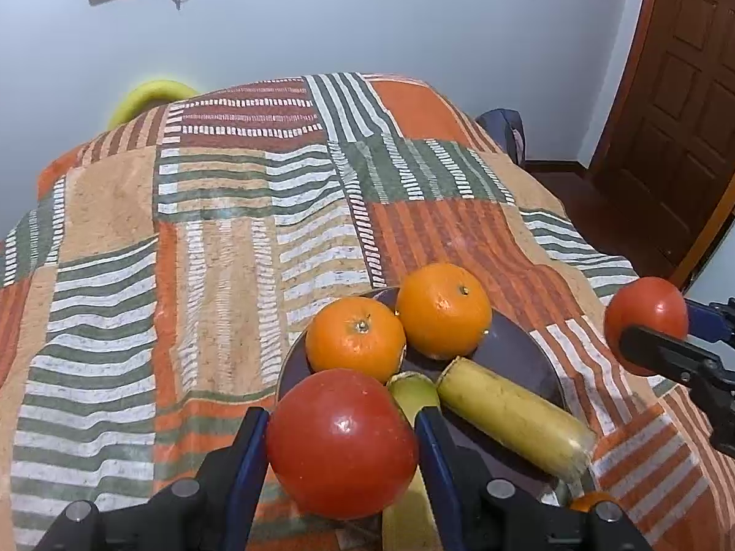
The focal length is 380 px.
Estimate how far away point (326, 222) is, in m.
0.338
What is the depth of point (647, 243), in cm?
146.7
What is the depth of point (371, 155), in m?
0.399
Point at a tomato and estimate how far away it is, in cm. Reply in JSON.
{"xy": [342, 442], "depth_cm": 9.5}
